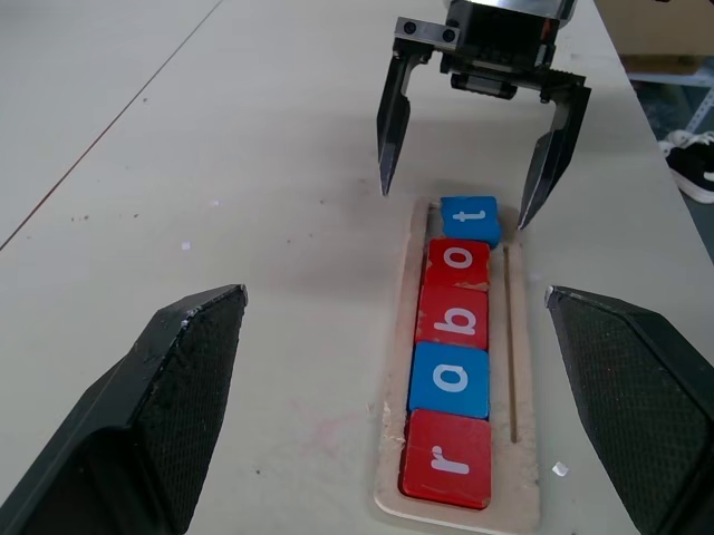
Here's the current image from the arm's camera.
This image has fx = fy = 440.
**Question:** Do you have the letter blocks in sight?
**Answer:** yes

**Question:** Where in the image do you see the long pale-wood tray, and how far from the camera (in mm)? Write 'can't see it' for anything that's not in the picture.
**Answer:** (526, 447), 166 millimetres

